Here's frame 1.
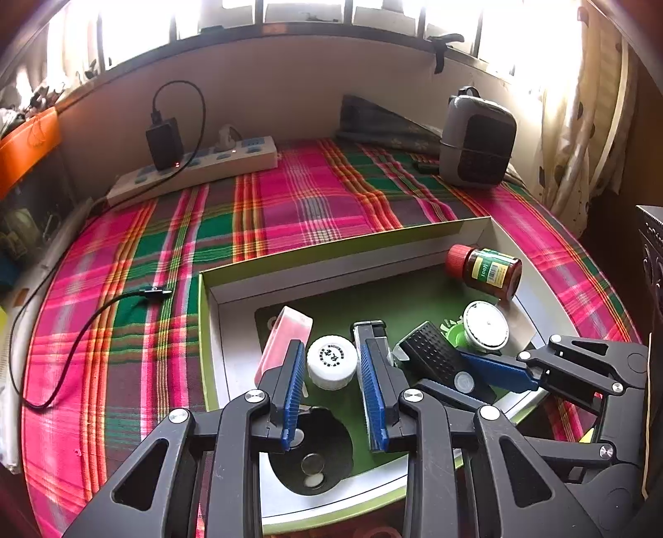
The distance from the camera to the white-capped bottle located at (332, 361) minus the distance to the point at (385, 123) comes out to -9.0 inches.
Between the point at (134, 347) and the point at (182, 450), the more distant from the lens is the point at (134, 347).
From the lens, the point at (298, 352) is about 4.2 inches away.
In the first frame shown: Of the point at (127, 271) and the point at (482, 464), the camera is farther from the point at (127, 271).
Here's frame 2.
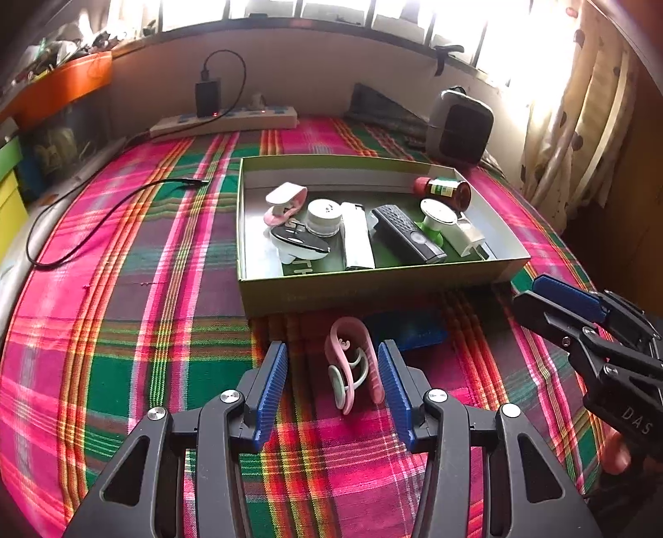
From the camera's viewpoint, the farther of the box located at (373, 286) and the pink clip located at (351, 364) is the box.
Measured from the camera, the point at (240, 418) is 2.8 inches away.
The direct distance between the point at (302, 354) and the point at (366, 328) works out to 1.5 inches.
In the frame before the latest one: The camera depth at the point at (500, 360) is 4.4 inches.
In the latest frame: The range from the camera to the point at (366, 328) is 5.2 inches.
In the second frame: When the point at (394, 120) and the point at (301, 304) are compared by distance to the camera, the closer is the point at (301, 304).
